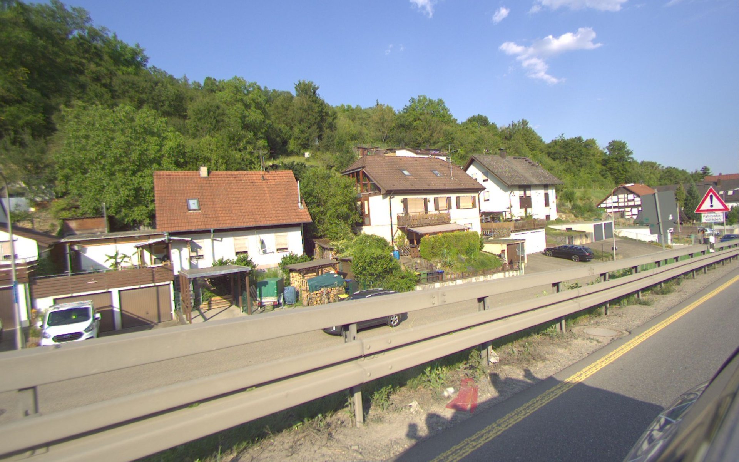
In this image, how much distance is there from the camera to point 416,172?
3715cm

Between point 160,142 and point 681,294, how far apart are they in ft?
124

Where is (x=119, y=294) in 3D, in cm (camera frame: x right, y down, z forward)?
(-1441, 385, 2244)

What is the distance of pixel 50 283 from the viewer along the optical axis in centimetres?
2080

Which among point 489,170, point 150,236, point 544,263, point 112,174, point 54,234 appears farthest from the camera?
point 489,170

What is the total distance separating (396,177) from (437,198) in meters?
4.59

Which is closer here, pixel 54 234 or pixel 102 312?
pixel 102 312

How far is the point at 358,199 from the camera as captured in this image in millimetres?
35432

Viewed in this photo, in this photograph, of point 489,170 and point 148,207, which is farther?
point 489,170

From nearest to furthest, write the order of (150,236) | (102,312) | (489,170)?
1. (102,312)
2. (150,236)
3. (489,170)

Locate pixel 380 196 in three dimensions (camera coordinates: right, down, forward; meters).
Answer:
(1.40, -2.61, 33.99)

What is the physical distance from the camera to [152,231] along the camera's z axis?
1181 inches

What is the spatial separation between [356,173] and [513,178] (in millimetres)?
27924

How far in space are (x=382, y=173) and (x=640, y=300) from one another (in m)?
27.4

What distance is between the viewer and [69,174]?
108ft

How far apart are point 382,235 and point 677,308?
2743 cm

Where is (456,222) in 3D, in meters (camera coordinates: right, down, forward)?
(8.97, -0.40, 37.42)

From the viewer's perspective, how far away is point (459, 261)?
31631mm

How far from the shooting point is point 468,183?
3880 centimetres

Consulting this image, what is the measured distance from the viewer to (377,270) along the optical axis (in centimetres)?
2361

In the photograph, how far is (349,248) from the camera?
28.4 meters

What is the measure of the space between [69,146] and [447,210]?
34.1 metres
